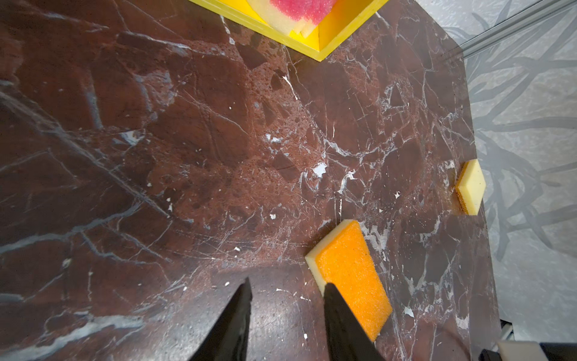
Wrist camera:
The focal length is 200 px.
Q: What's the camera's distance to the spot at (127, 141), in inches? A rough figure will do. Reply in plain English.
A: The distance between the lens and the spot at (127, 141) is 6 inches.
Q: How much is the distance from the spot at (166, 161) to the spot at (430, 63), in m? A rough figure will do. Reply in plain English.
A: The real-world distance between the spot at (166, 161) and the spot at (430, 63) is approximately 0.55 metres.
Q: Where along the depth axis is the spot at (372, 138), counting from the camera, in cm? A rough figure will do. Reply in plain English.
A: The depth of the spot at (372, 138) is 29 centimetres.
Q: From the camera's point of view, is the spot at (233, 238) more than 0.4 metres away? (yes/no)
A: no
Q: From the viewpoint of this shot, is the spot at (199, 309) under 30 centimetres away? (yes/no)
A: yes
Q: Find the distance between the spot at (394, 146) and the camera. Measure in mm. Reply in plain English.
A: The camera is separated from the spot at (394, 146) by 324 millimetres.
